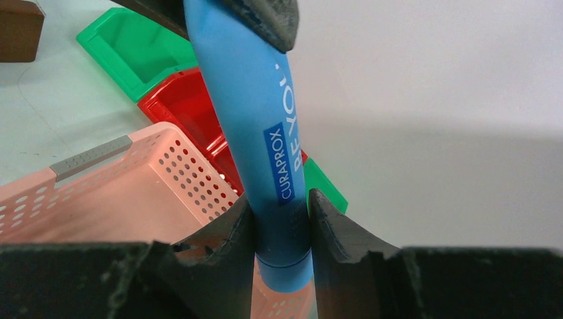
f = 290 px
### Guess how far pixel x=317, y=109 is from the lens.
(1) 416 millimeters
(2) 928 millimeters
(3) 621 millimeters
3

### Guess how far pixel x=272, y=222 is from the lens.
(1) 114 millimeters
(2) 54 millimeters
1

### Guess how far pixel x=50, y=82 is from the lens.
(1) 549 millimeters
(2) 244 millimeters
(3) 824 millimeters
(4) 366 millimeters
4

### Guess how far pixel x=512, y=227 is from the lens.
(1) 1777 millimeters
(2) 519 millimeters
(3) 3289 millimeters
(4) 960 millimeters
2

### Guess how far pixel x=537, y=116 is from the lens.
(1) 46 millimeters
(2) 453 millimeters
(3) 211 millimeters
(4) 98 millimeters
2

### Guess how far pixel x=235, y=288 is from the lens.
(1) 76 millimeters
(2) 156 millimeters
1

